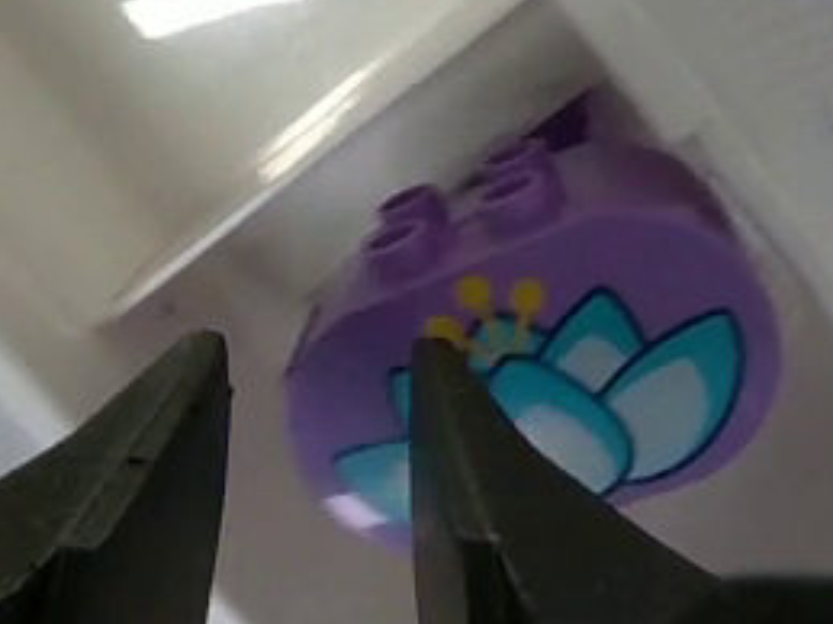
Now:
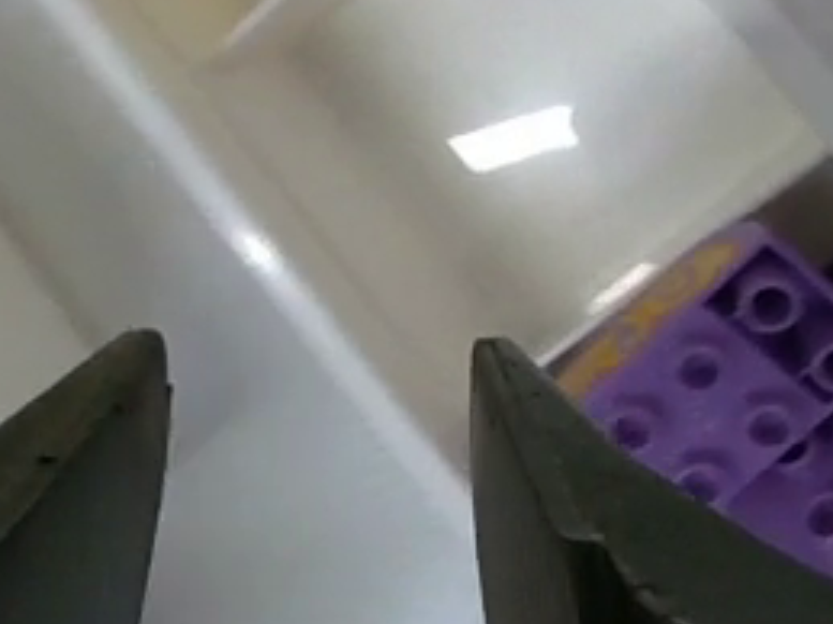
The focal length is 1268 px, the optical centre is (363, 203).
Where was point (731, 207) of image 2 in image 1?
[428, 52]
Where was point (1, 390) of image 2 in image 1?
out of view
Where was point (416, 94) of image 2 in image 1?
out of view
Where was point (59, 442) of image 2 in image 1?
on the gripper
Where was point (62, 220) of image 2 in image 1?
out of view
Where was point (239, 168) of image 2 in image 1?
out of view
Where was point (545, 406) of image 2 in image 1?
on the gripper
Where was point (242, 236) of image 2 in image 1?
out of view
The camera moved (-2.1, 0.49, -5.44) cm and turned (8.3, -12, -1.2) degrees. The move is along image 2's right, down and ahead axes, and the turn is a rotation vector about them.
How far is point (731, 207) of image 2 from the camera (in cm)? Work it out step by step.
Same point in image 1: (428, 52)
Lens distortion: small
Corrected for the turn = (428, 52) rotated by (-8.3, 12, 1.2) degrees = (702, 239)
Parallax in y = 239 - 207 = 32 px
Pixels from centre = 239 - 203 = 36 px
Depth = (focal length · move down - pixels from centre · move ahead) / parallax = (1268 · 0.49 - 36 · (-5.44)) / 32 = (621.32 - (-195.84)) / 32 = 817.16 / 32 = 25.5 cm
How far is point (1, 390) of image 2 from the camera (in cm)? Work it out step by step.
Same point in image 1: out of view, so can't triangulate
Estimated depth ≈ 27.6 cm
